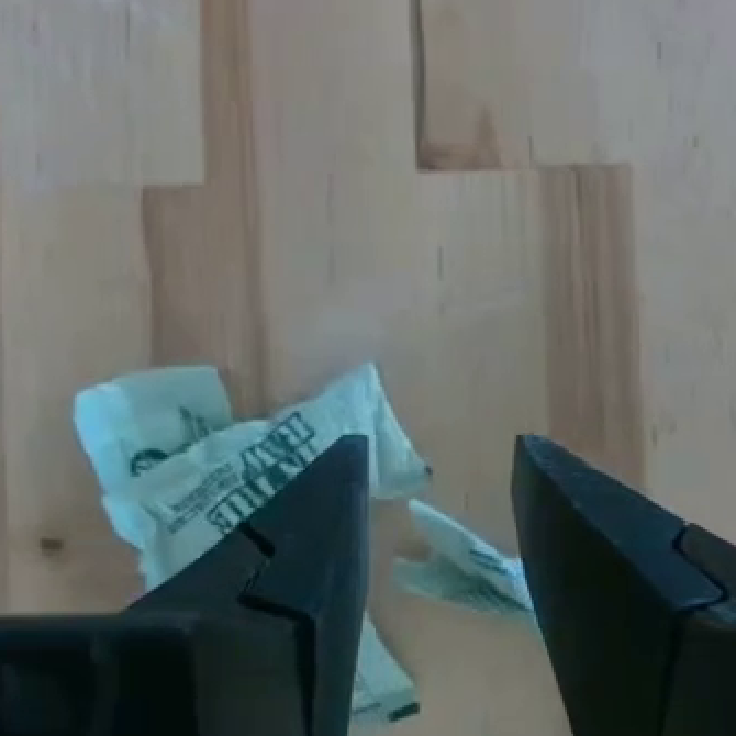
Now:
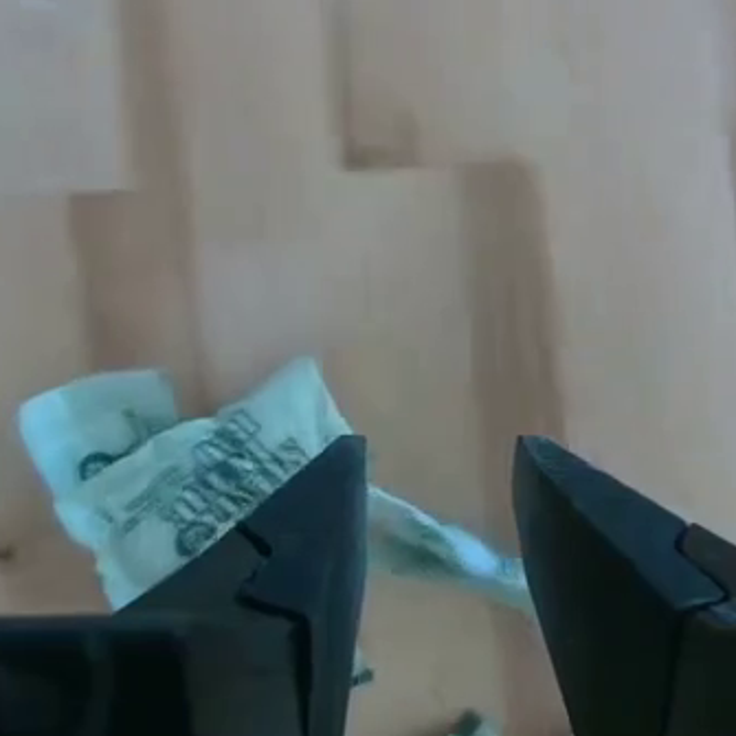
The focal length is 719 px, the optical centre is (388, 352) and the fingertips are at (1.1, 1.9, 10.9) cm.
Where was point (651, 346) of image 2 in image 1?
out of view
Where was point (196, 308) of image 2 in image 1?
[261, 307]
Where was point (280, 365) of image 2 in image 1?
[341, 370]
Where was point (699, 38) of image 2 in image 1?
out of view
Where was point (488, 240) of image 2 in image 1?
[570, 248]
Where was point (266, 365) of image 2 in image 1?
[329, 370]
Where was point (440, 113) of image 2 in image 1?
[524, 113]
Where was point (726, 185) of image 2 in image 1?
out of view
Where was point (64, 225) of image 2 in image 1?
[137, 218]
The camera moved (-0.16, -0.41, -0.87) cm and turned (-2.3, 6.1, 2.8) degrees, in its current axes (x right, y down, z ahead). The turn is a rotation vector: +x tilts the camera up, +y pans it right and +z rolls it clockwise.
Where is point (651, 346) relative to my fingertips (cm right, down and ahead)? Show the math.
In image 1: out of view, so can't triangulate
Estimated depth ~ 15.9 cm
Right of the camera = (x - centre x) * depth / focal length = (651 - 388) * 15.9 / 719 = 5.8 cm
Down from the camera = (y - centre y) * depth / focal length = (346 - 352) * 15.9 / 719 = -0.1 cm
From the fingertips = (right, down, depth) - fingertips = (5.8, -0.1, 15.9) - (1.1, 1.9, 10.9) = (4.7, -2.0, 5.0) cm
Between the fingers? no
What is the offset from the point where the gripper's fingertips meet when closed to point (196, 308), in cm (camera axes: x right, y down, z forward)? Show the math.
In image 1: (261, 307)
Lens distortion: small
With the camera's turn undone = (261, 307) rotated by (2.3, -6.1, -2.8) degrees = (177, 285)
Disparity in y = 285 - 308 = -23 px
Pixels from centre = 285 - 352 = -67 px
Depth = (focal length * move down - pixels from centre * move ahead) / disparity = (719 * (-0.41) - (-67) * (-0.87)) / (-23) = (-294.79 - 58.29) / (-23) = -353.08 / (-23) = 15.4 cm
Right of the camera = (x - centre x) * depth / focal length = (196 - 388) * 15.4 / 719 = -4.1 cm
Down from the camera = (y - centre y) * depth / focal length = (308 - 352) * 15.4 / 719 = -0.9 cm
From the fingertips = (right, down, depth) - fingertips = (-4.1, -0.9, 15.4) - (1.1, 1.9, 10.9) = (-5.2, -2.8, 4.5) cm
Between the fingers? no
